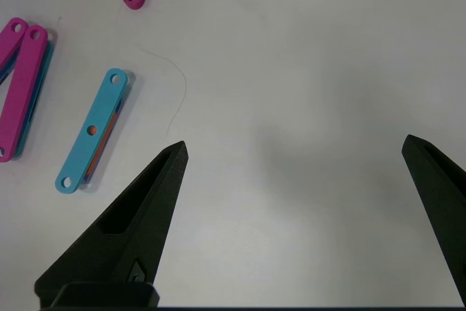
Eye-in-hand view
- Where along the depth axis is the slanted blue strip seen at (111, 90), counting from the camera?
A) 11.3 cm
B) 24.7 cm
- B)
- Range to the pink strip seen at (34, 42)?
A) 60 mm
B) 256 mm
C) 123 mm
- B)
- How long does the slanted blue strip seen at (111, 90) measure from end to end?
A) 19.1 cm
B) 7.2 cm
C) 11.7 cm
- C)
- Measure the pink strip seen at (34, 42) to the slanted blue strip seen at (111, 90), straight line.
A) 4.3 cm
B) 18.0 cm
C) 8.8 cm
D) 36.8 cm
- C)
